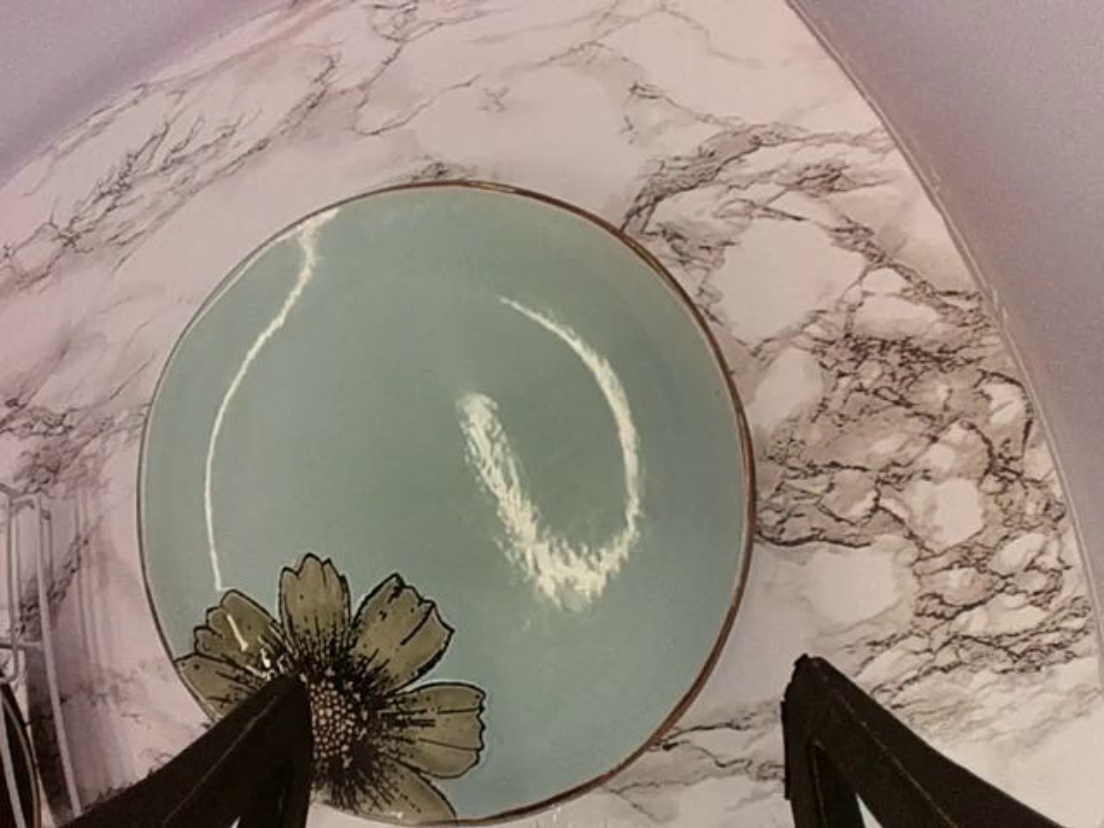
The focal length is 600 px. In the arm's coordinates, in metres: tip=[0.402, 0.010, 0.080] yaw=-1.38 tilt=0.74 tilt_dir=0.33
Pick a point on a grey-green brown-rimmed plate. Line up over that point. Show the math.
Grey-green brown-rimmed plate: at (445, 487)
Where the gripper would land: (573, 657)
Offset right in the image ~ -0.038 m
Offset up in the image ~ 0.052 m
Image right, in the arm's axes = (cos(yaw), sin(yaw)) = (cos(-1.38), sin(-1.38)) = (0.190, -0.982)
Image up, in the arm's axes = (-sin(yaw), cos(yaw)) = (0.982, 0.190)
Move = offset right * image right + offset up * image up = -0.038 * (0.190, -0.982) + 0.052 * (0.982, 0.190) = (0.044, 0.047) m
Goal = tip + move = (0.402, 0.010) + (0.044, 0.047) = (0.446, 0.057) m
Length of the move = sqrt(0.044**2 + 0.047**2) = 0.064 m
Lined up already (within 0.02 m)? 0.064 >= 0.02, so no
